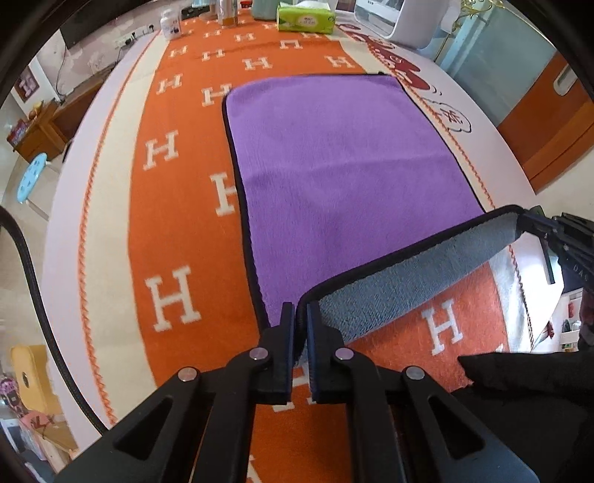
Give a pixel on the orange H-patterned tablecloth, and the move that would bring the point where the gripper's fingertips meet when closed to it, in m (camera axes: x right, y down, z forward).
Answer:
(171,223), offset (-0.115, -0.061, 0.058)

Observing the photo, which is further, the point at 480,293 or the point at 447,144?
the point at 447,144

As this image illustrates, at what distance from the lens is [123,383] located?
0.457ft

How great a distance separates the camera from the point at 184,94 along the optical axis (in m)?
0.249

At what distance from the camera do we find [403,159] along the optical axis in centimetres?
22.8

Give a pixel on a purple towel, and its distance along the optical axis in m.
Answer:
(334, 178), 0.209 m

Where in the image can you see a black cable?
[33,282]

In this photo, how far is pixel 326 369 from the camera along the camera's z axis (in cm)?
6.7

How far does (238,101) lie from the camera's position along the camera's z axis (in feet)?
0.771

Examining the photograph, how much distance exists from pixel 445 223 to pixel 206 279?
9.57 inches

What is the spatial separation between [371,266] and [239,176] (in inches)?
5.77

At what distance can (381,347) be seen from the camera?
171mm

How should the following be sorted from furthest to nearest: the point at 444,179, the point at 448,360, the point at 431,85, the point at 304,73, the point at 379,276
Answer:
1. the point at 431,85
2. the point at 304,73
3. the point at 444,179
4. the point at 448,360
5. the point at 379,276

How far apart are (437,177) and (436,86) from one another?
1.061 feet

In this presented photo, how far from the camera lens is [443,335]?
0.579 ft

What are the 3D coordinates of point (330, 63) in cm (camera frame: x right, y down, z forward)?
(6.2, -33.0, 29.7)

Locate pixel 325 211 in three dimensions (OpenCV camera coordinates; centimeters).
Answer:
(2.6, -3.5, 19.7)

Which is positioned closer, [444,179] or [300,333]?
[300,333]

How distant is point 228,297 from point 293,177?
0.400 ft

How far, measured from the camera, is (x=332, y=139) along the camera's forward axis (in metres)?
0.226
